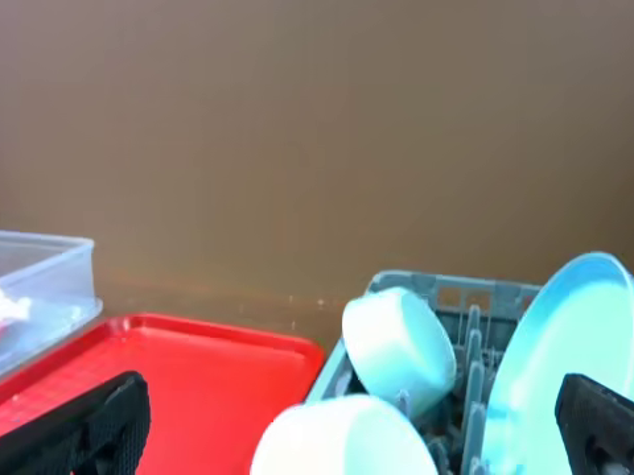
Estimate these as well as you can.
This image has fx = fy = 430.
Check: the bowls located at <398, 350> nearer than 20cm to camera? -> No
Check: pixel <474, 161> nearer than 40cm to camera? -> No
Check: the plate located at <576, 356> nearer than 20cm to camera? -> No
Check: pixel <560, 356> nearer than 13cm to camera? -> No
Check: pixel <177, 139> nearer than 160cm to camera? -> Yes
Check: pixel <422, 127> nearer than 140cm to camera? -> Yes
